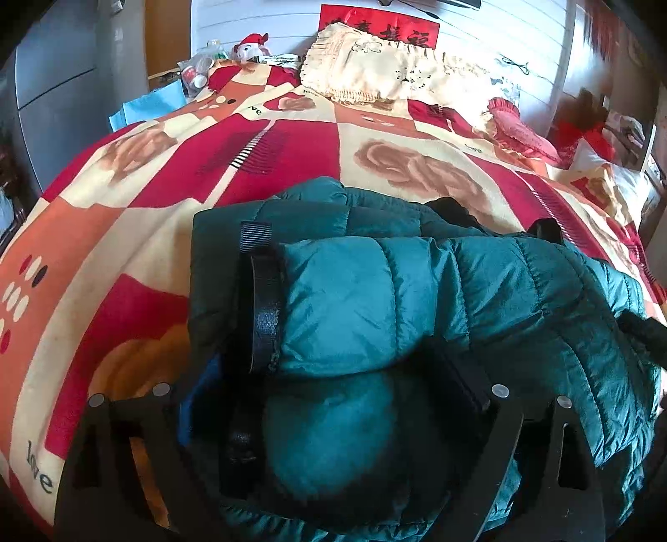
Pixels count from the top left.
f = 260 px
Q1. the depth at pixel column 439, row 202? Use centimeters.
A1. 22.2 centimeters

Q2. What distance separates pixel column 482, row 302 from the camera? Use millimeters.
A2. 100 millimeters

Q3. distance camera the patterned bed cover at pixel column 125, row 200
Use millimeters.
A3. 245 millimeters

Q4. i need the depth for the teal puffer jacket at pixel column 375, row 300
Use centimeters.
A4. 9.3 centimeters

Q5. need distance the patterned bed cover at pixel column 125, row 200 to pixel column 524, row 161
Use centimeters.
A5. 98.0 centimeters

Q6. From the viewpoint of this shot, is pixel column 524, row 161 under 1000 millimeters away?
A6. yes

